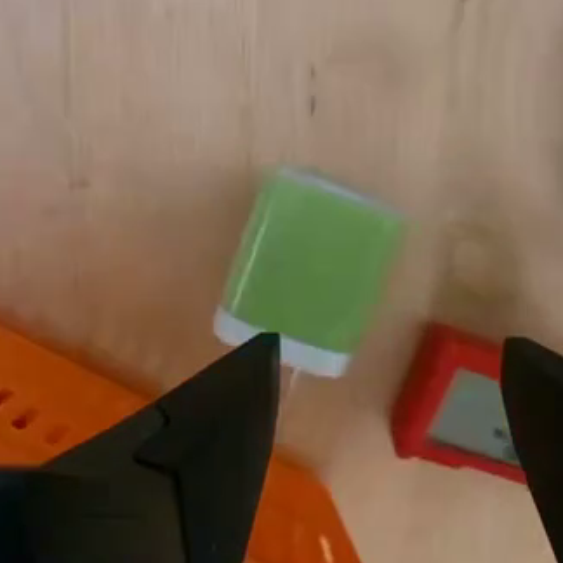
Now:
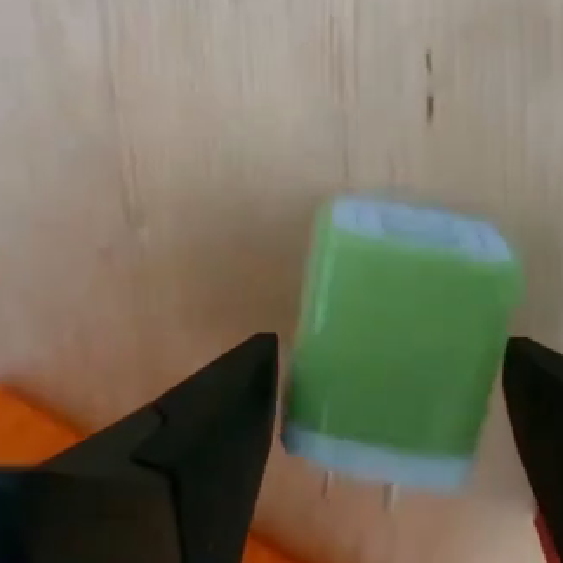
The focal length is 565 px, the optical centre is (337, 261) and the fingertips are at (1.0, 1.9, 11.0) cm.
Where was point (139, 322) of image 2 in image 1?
[75, 257]
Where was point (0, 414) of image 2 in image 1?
out of view
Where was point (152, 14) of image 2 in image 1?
[104, 27]
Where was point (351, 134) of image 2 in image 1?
[254, 124]
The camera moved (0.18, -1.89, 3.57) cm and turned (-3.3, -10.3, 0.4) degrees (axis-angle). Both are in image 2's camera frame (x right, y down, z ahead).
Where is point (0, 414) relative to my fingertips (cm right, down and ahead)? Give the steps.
Match in image 1: out of view, so can't triangulate
Estimated depth ≈ 11.6 cm
Right of the camera = (x − centre x) × depth / focal length = (0 − 337) × 11.6 / 565 = -6.9 cm
Down from the camera = (y − centre y) × depth / focal length = (414 − 261) × 11.6 / 565 = 3.1 cm
Offset = (right, down, depth) − fingertips = (-6.9, 3.1, 11.6) − (1.0, 1.9, 11.0) = (-7.9, 1.2, 0.6) cm
If I closed now, would that point be between the fingertips? no
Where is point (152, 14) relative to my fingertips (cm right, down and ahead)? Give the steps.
Match in image 1: (104, 27)
Lens distortion: small
Corrected for the turn = (104, 27) rotated by (3.3, 10.3, -0.4) degrees = (210, 3)
Shift in x = 210 − 152 = 58 px
Pixels from centre = 210 − 337 = -127 px
Depth = (focal length × move right − pixels from centre × move ahead) / shift = (565 × 0.18 − (-127) × 3.57) / 58 = (101.7 − (-453.39)) / 58 = 555.09 / 58 = 9.6 cm
Right of the camera = (x − centre x) × depth / focal length = (152 − 337) × 9.6 / 565 = -3.1 cm
Down from the camera = (y − centre y) × depth / focal length = (14 − 261) × 9.6 / 565 = -4.2 cm
Offset = (right, down, depth) − fingertips = (-3.1, -4.2, 9.6) − (1.0, 1.9, 11.0) = (-4.1, -6.1, -1.4) cm
If I closed now, would that point be between the fingertips? no
